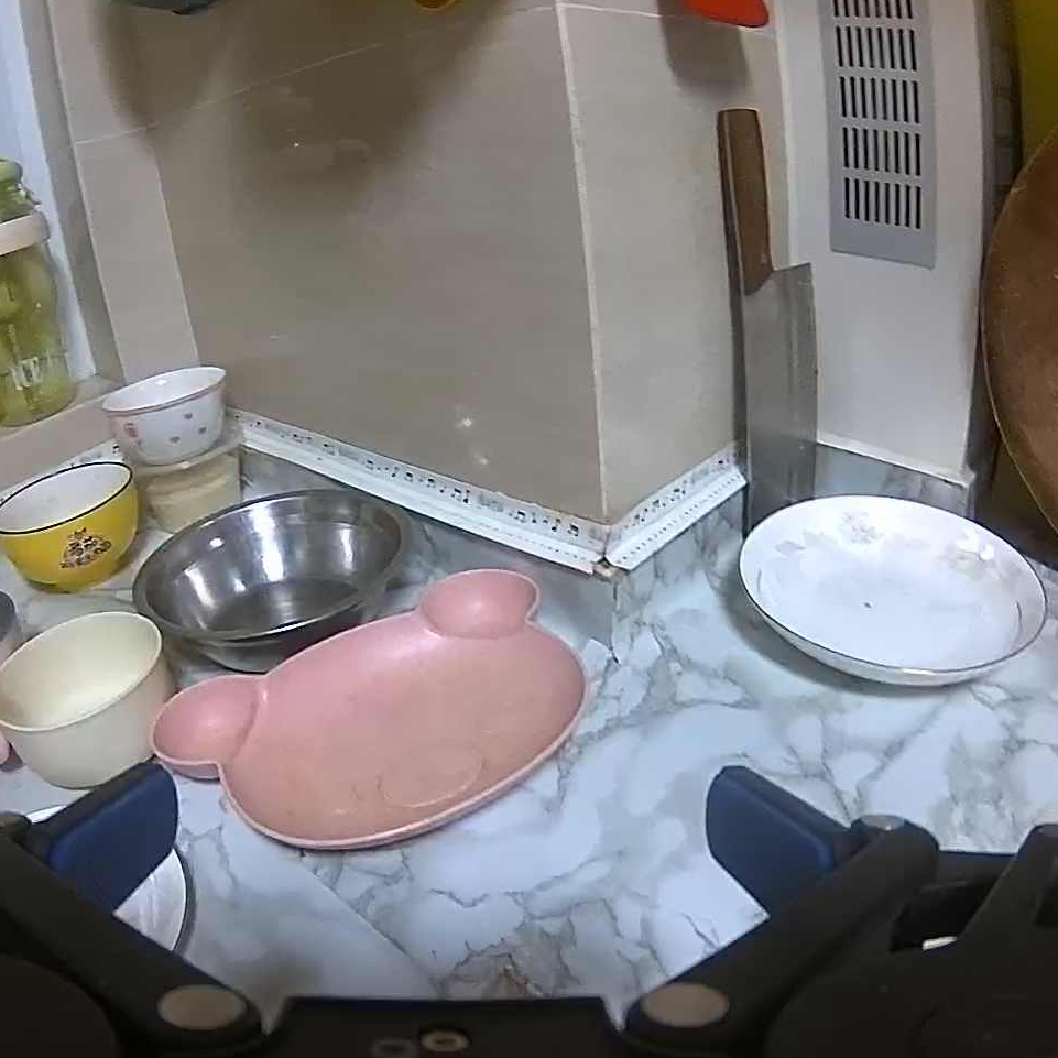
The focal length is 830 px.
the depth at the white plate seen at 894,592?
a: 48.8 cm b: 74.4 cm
a
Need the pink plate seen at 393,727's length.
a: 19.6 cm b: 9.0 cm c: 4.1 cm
a
